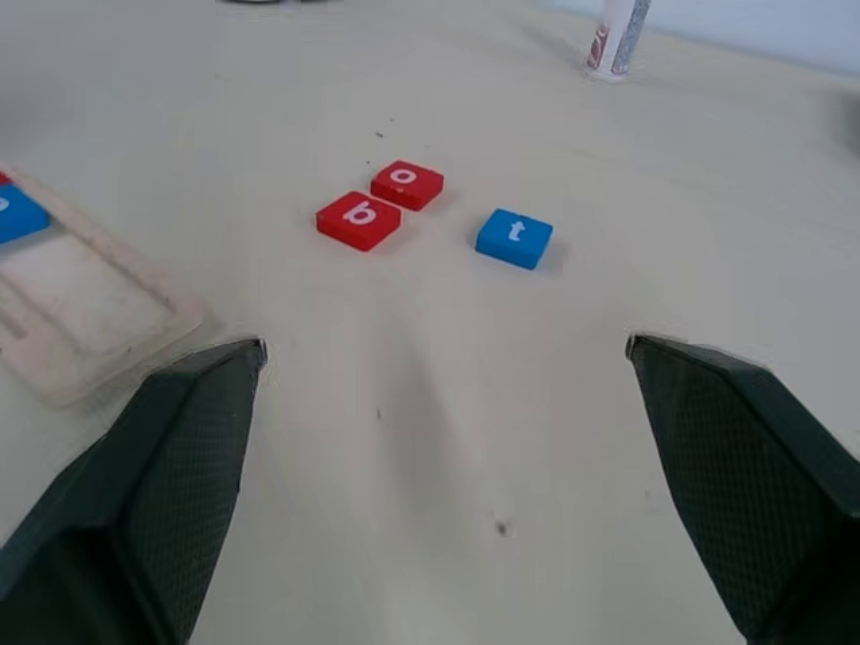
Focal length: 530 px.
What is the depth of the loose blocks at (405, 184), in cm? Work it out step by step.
Real span ≈ 3.6 cm
Opposite edges: (377, 175), (437, 195)
Span in the image = sqrt((437 - 377)^2 + (195 - 175)^2) = 63 px
Depth = focal length * real span / span in the image = 530 * 3.6 / 63 = 30.3 cm
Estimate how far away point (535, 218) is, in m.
0.30
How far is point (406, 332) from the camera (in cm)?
22.7
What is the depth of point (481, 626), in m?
0.14
